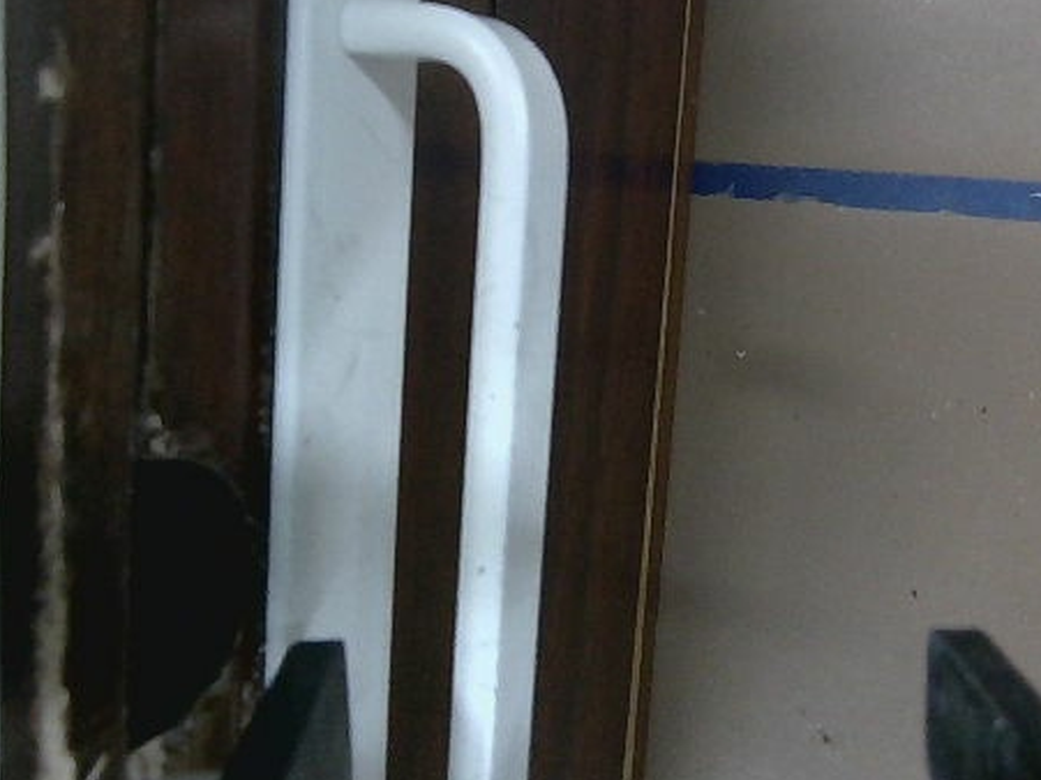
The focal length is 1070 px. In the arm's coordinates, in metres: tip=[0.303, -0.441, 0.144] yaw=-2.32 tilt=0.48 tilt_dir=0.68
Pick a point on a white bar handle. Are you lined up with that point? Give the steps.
White bar handle: at (502, 414)
Spot straight below the gripper: (844, 474)
Offset right in the image ≈ -0.013 m
Offset up in the image ≈ 0.041 m
Image right, in the arm's axes = (cos(yaw), sin(yaw)) = (cos(-2.32), sin(-2.32)) = (-0.681, -0.732)
Image up, in the arm's axes = (-sin(yaw), cos(yaw)) = (0.732, -0.681)
Move = offset right · image right + offset up · image up = -0.013 · (-0.681, -0.732) + 0.041 · (0.732, -0.681) = (0.039, -0.018) m
Goal = tip + move = (0.303, -0.441) + (0.039, -0.018) = (0.342, -0.459) m
Distance to move = √(0.039² + (-0.018)²) = 0.043 m
Lined up (within 0.02 m)? 0.043 ≥ 0.02, so no
